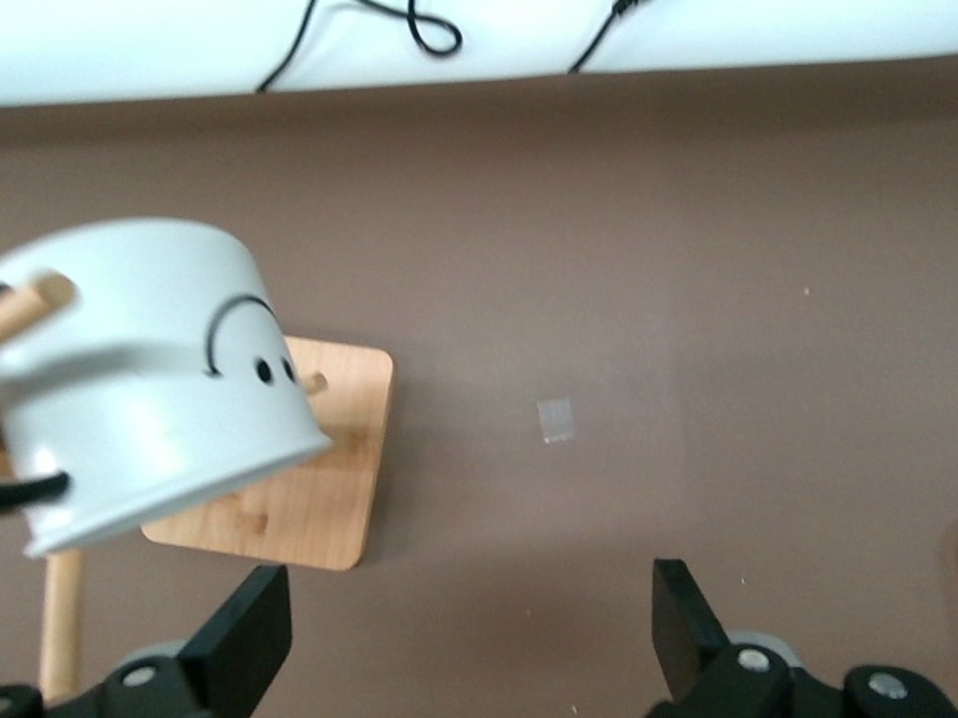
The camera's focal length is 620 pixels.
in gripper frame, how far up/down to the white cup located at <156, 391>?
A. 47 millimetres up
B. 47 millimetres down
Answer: A.
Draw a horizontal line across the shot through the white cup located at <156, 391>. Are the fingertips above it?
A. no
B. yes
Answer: A.
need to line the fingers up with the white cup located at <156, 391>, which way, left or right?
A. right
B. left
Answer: B.
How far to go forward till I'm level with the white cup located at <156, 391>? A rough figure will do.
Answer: 19 millimetres
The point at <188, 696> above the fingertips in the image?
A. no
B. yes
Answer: A.
